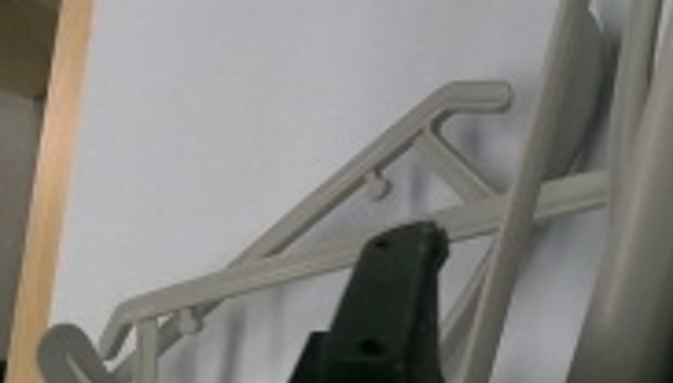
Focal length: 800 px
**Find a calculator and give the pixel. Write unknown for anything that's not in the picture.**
unknown

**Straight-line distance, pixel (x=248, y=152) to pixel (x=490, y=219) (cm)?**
approx. 17.2 centimetres

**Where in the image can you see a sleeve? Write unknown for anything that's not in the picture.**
unknown

